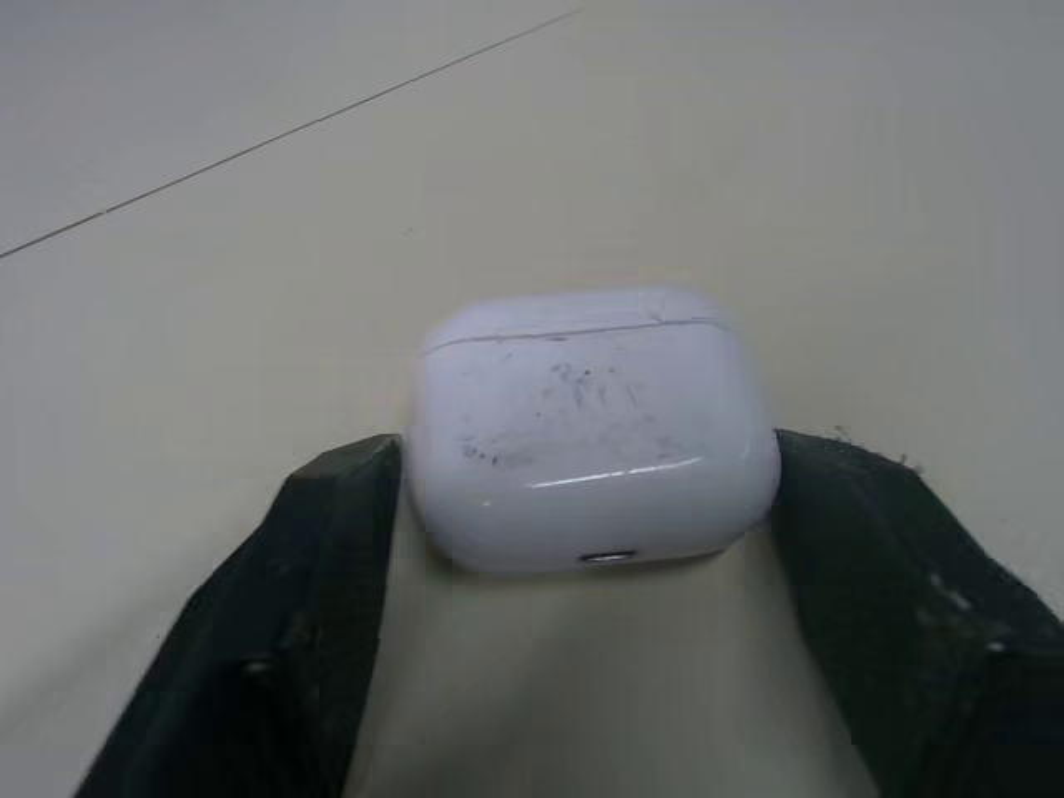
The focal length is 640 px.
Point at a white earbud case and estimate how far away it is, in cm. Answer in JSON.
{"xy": [592, 433], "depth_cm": 8.4}
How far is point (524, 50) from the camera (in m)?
0.20
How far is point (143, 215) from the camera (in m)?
0.16
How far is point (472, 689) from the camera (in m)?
0.09
